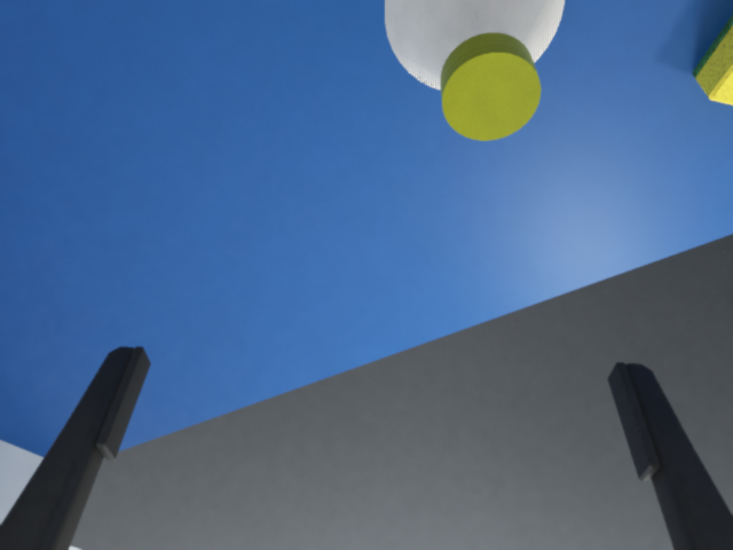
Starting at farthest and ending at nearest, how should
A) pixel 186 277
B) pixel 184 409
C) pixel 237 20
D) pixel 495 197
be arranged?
1. pixel 184 409
2. pixel 186 277
3. pixel 495 197
4. pixel 237 20

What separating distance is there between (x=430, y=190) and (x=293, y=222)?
0.414 ft

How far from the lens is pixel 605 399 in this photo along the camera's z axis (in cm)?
232.1

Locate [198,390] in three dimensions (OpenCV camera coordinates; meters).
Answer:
(-0.221, 0.152, 0.728)

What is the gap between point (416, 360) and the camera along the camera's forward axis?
216.6 cm

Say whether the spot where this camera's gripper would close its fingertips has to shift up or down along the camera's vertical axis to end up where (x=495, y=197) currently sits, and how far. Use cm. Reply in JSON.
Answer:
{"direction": "up", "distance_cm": 8.2}

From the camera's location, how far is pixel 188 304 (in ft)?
1.947

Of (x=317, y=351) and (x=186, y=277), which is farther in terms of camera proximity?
(x=317, y=351)

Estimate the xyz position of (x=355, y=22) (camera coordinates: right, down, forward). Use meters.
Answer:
(-0.007, -0.166, 0.364)

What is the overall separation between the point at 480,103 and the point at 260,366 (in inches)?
21.95

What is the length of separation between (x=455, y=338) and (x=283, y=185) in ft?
5.447

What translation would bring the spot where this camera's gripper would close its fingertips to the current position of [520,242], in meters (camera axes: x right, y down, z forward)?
(0.139, -0.047, 0.399)

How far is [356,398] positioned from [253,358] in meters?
1.793

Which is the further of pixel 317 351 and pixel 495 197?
pixel 317 351

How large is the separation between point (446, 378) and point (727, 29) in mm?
1992

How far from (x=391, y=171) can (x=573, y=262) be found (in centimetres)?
20.2

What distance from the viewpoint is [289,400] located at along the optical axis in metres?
2.442

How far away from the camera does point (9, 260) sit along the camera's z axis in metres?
0.554

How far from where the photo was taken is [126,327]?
630 mm

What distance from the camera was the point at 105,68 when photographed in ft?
1.298

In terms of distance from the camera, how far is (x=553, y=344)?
2.049 meters

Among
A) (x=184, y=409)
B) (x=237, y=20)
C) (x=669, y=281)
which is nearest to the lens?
(x=237, y=20)

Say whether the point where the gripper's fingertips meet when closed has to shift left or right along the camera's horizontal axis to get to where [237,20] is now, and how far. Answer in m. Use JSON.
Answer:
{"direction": "left", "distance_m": 0.087}

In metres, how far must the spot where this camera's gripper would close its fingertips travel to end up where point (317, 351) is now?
0.551

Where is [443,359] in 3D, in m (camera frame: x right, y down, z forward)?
(0.301, 0.328, 2.152)

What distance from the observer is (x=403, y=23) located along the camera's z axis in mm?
204
